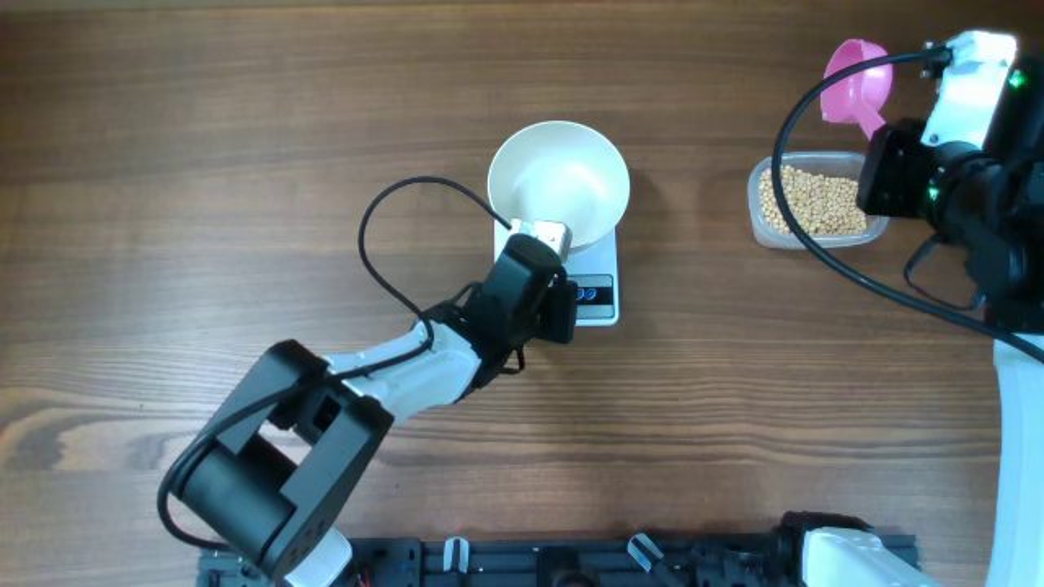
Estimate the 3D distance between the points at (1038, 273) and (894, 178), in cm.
17.0
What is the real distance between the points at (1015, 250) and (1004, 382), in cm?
7.7
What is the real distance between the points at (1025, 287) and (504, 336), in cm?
42.4
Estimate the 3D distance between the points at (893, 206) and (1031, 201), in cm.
13.1
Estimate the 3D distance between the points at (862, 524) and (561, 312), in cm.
35.4
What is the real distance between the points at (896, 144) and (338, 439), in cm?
42.6
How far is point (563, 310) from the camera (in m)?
0.805
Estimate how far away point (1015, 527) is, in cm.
39.6
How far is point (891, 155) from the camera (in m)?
0.525
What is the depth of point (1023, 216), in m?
0.395
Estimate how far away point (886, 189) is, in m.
0.537
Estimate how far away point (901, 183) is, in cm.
53.4
